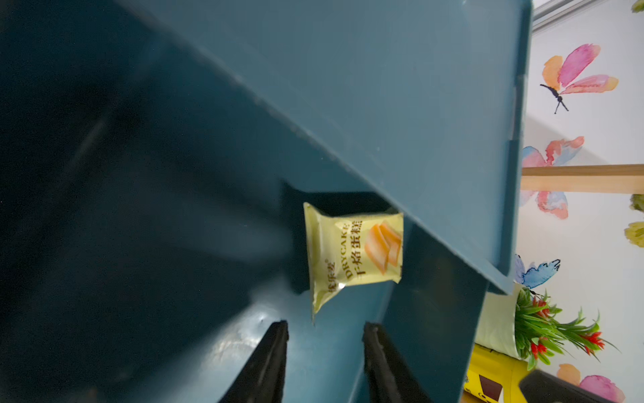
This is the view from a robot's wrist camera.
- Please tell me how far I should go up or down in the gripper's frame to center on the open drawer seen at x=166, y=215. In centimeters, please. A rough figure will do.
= up by 5
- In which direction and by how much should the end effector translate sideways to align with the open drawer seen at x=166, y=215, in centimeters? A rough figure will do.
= left by 6
